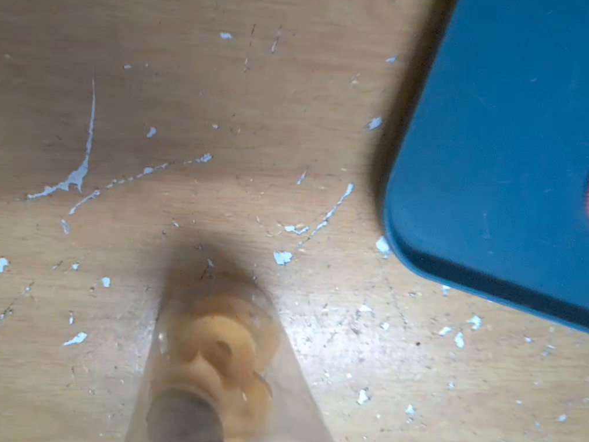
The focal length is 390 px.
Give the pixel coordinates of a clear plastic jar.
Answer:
[227,378]

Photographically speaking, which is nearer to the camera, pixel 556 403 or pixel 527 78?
pixel 527 78

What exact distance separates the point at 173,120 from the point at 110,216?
0.048 metres

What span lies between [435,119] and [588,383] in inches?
6.77

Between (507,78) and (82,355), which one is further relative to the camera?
(507,78)

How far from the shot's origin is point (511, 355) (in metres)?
0.227

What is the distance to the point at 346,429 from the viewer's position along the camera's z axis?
21.3 cm

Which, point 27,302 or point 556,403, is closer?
point 27,302

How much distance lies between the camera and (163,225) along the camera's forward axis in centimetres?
16.8

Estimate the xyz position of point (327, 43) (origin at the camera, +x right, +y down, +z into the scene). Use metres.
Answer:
(0.012, -0.068, 0.171)

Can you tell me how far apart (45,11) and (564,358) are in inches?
11.64

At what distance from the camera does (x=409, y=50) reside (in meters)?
0.180

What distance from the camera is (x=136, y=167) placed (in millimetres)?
161

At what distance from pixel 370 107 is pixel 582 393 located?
0.197 metres

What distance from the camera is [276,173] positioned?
176mm

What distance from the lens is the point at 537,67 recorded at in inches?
7.61

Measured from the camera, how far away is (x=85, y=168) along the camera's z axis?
155 mm

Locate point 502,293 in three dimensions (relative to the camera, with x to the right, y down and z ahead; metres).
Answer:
(0.100, 0.035, 0.213)
